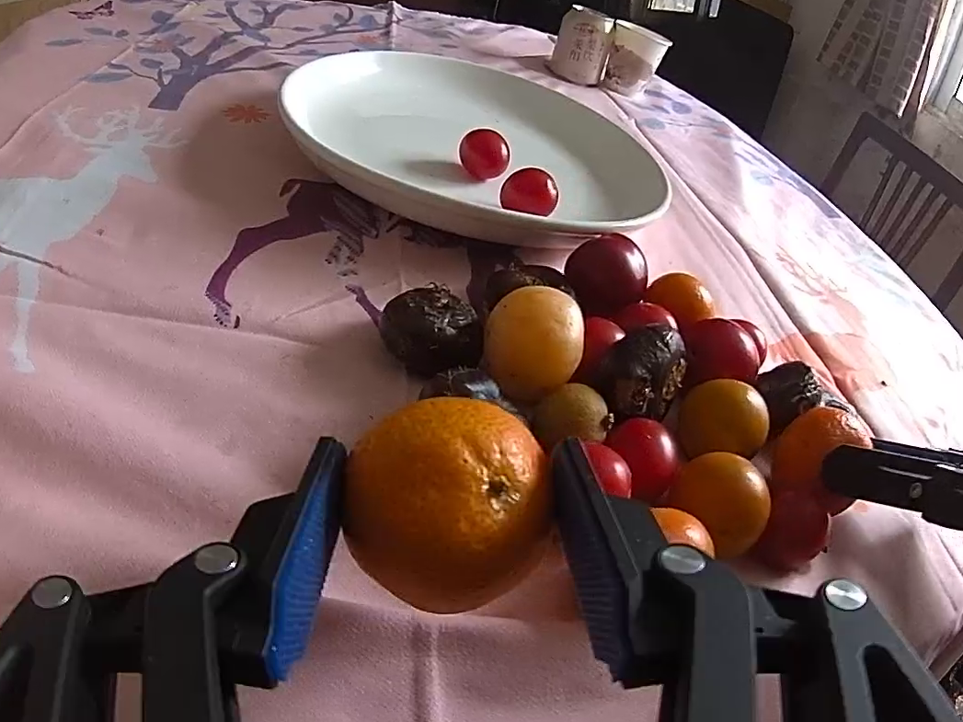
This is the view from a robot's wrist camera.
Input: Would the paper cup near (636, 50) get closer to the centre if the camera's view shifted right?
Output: yes
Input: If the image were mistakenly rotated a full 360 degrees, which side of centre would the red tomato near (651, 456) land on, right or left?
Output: right
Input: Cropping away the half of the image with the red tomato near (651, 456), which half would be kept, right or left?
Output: left
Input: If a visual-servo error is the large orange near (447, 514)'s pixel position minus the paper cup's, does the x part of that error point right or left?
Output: left
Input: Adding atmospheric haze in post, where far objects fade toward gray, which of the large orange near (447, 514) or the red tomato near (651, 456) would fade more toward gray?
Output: the red tomato
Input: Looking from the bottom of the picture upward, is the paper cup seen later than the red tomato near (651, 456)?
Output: yes
